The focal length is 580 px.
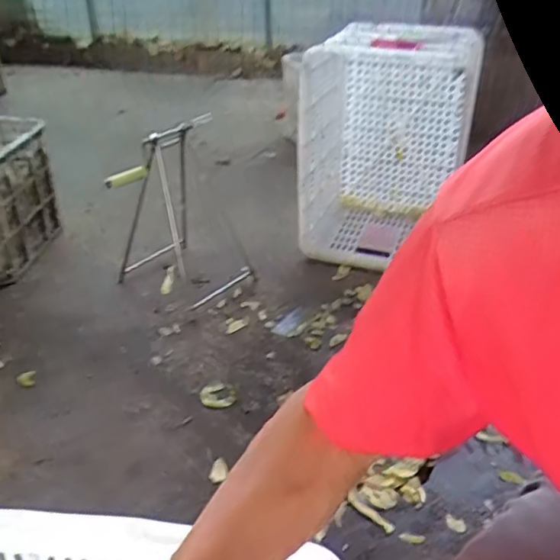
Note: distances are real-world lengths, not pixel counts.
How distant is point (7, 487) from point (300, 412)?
0.701m

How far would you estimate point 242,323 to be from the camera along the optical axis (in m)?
1.260

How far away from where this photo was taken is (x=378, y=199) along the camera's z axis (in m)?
1.637

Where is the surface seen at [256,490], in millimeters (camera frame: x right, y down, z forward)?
(-16, 144, 399)

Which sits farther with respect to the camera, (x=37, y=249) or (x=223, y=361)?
(x=37, y=249)

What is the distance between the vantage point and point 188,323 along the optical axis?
4.080 feet

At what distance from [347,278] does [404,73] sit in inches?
22.00

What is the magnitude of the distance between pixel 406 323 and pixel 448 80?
128.1 cm

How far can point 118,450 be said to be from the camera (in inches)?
38.20

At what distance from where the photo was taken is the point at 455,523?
86.1cm

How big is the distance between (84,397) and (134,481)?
0.668 ft

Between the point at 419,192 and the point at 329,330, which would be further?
the point at 419,192

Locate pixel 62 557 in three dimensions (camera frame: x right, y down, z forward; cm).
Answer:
(-20.2, 25.7, 53.9)

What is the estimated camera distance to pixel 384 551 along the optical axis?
81.8 centimetres

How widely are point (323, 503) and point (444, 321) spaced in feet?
0.604

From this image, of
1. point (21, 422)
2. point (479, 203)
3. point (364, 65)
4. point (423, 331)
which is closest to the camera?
point (479, 203)

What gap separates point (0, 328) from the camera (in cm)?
126.6

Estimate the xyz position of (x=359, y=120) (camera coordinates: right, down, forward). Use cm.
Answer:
(21.4, -42.7, 156.3)

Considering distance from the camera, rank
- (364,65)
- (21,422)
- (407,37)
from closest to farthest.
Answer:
1. (21,422)
2. (407,37)
3. (364,65)

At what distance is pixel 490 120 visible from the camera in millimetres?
1956

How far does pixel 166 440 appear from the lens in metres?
0.996

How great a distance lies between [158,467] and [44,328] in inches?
20.00

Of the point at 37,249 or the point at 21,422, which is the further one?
the point at 37,249
